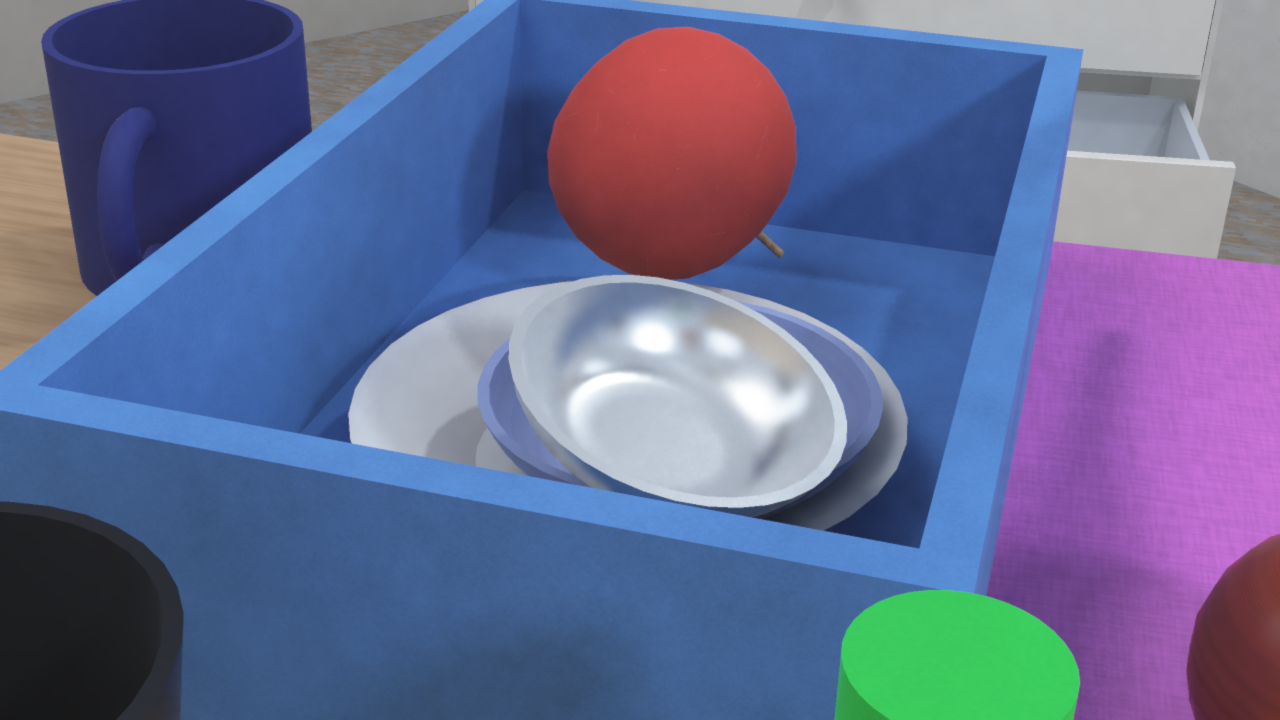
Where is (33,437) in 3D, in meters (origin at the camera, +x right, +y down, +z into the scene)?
(-0.120, 0.015, 0.323)

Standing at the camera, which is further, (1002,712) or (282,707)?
(282,707)

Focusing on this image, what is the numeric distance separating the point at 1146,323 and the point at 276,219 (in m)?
0.28

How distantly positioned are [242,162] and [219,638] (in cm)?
20.7

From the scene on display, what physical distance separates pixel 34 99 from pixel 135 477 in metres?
3.22

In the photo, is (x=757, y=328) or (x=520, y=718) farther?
(x=757, y=328)

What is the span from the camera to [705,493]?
37.1 cm

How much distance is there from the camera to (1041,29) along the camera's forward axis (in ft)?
5.02

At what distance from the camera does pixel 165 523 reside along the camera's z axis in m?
0.32

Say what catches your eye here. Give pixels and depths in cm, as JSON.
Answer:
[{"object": "mug", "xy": [167, 116], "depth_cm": 48.5}]

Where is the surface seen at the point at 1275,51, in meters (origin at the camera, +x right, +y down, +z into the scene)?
(1.124, -0.546, 2.890)

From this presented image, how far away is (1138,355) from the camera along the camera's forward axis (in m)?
0.51

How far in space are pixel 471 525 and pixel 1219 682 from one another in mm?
148

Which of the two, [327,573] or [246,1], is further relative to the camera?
[246,1]

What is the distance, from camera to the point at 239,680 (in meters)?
0.34

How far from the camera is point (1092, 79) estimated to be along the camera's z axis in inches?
70.86

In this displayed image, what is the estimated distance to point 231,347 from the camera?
0.41m

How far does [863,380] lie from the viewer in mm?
426
